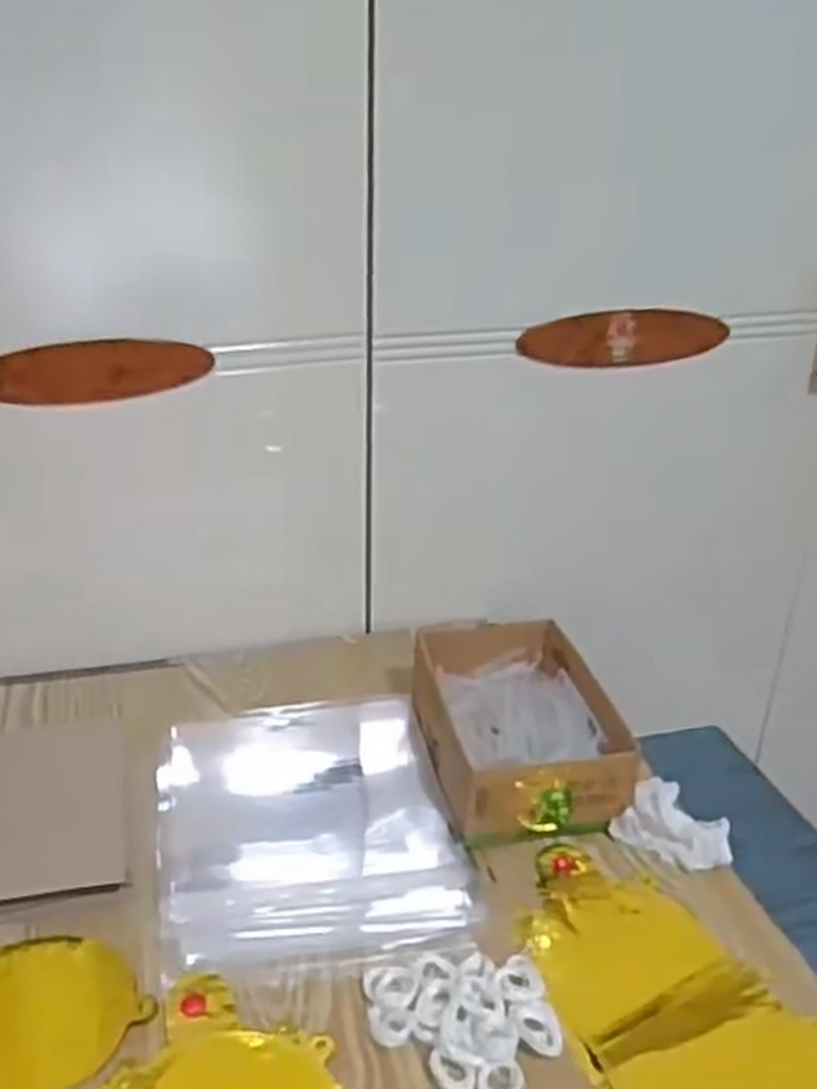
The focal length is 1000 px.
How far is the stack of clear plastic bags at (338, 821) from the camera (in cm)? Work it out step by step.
Endpoints: (156, 868), (472, 868)
Actual size: about 23.5 cm
Apparent size = 472 - 156 = 316 px
Depth = focal length * actual size / apparent size = 1000 * 23.5 / 316 = 74.4 cm
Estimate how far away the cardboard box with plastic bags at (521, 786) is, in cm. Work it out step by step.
Endpoints: (420, 731), (632, 733)
Actual size: about 16.2 cm
Apparent size = sqrt((632 - 420)^2 + (733 - 731)^2) = 212 px
Depth = focal length * actual size / apparent size = 1000 * 16.2 / 212 = 76.4 cm
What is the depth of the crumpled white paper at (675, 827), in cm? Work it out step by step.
Endpoints: (621, 812), (731, 863)
Actual size: about 8.4 cm
Apparent size = sqrt((731 - 621)^2 + (863 - 812)^2) = 121 px
Depth = focal length * actual size / apparent size = 1000 * 8.4 / 121 = 69.4 cm
